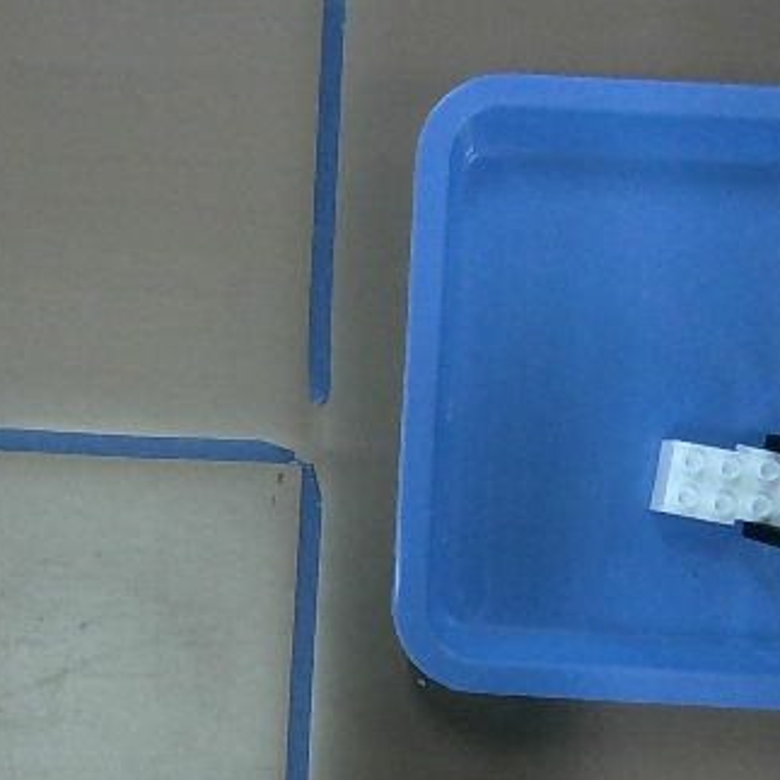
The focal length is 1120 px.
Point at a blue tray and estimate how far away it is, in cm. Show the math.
Location: (706, 262)
Edges: (713, 703), (746, 88)
Size in the image = sqrt((746 - 713)^2 + (703 - 88)^2) = 616 px
Real size: about 26.4 cm
Distance = focal length * real size / size in the image = 1120 * 26.4 / 616 = 48.0 cm
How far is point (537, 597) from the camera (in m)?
0.510
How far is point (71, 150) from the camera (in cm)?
51.7
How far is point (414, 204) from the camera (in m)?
0.479
